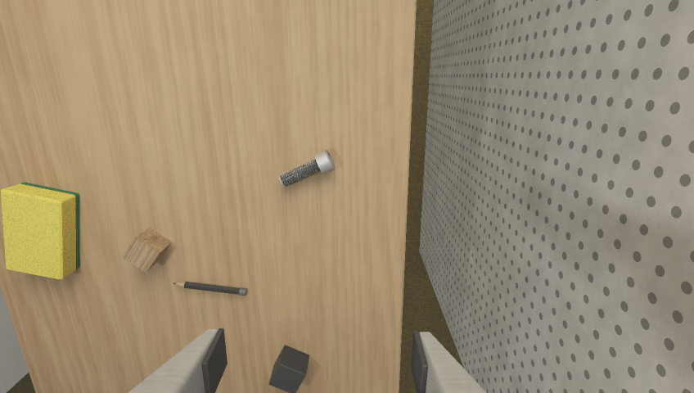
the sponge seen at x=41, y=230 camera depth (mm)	430
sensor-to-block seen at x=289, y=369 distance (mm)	480
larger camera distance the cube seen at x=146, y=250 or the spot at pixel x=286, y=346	spot at pixel x=286, y=346
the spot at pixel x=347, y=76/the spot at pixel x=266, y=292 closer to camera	spot at pixel x=347, y=76
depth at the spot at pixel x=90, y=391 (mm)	543
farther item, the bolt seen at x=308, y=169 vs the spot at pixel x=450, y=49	spot at pixel x=450, y=49
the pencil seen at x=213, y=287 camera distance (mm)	478
